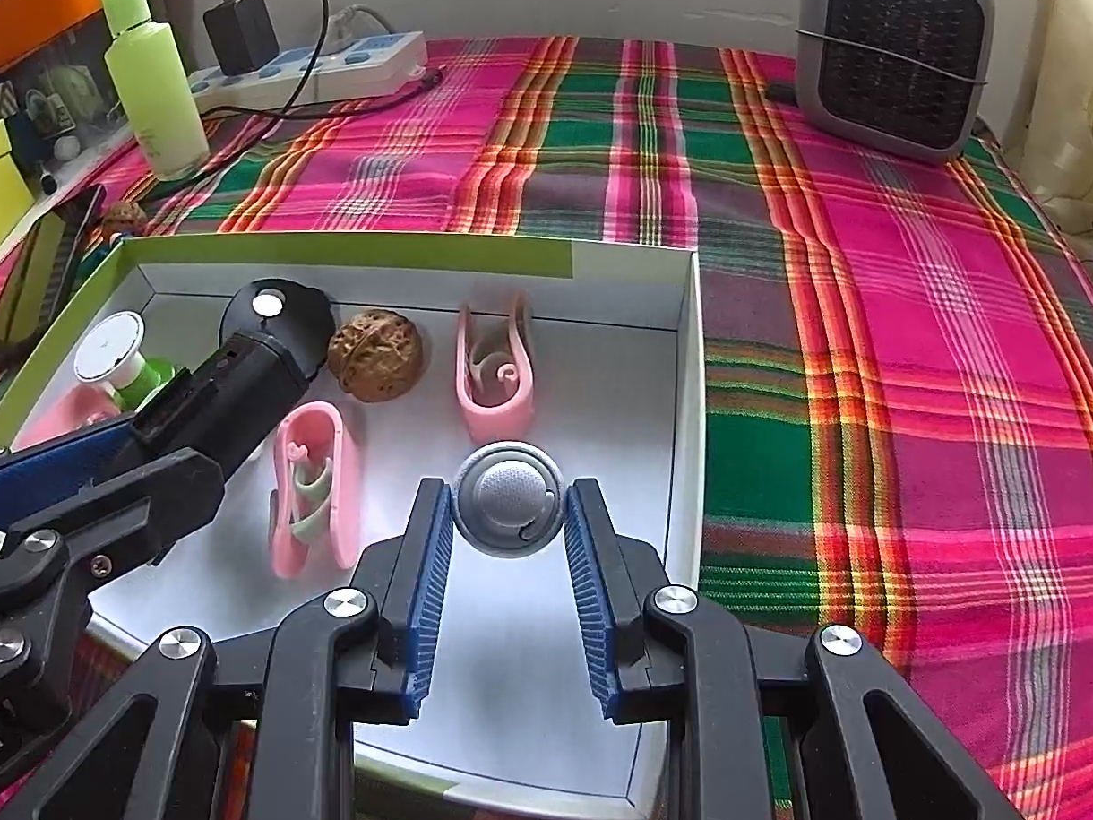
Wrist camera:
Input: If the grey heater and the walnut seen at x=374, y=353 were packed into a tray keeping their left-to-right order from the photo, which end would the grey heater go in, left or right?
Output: Right.
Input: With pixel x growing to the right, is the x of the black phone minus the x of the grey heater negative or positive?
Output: Negative.
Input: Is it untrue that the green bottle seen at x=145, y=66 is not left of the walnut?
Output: Yes.
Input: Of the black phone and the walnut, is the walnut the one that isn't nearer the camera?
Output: No.
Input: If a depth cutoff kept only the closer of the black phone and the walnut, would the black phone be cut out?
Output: Yes.
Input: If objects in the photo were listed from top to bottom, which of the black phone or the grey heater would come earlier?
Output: The grey heater.
